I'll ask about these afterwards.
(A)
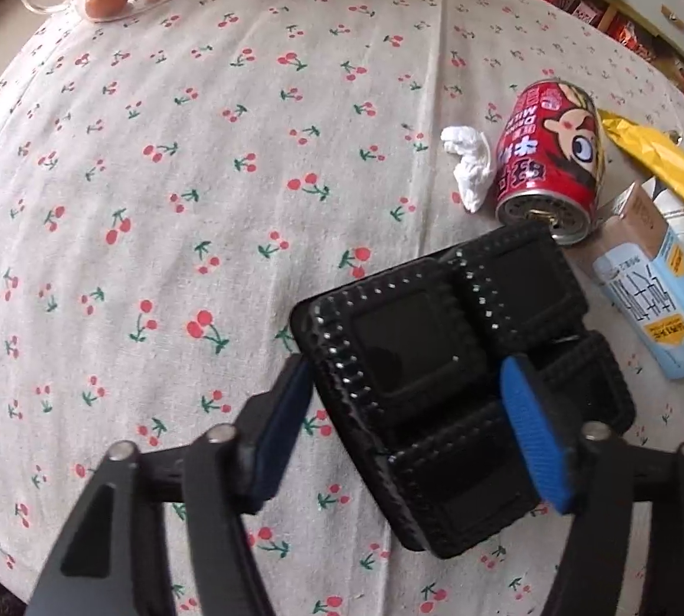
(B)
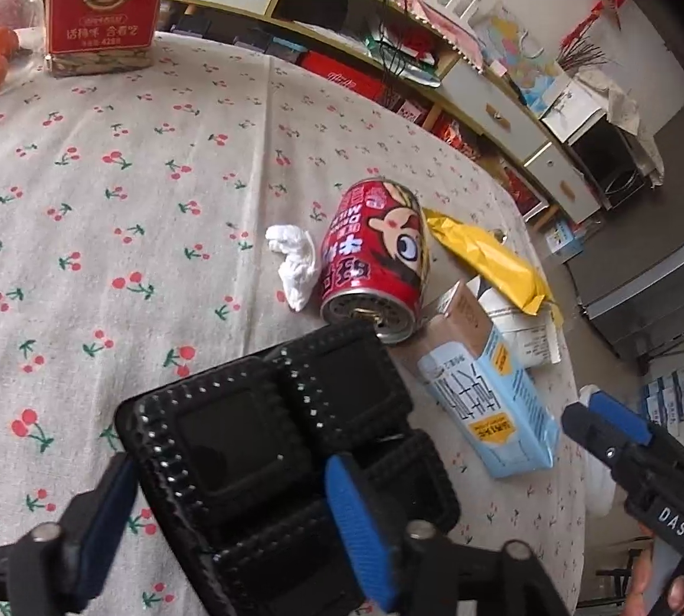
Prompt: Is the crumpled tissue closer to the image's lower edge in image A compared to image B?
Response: no

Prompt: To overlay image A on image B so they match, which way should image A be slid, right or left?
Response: left

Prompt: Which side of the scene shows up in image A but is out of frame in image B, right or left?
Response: left

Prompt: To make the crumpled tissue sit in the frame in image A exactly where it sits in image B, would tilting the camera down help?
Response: no

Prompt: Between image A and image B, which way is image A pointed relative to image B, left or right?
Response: left

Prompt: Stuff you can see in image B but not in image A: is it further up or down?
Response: up

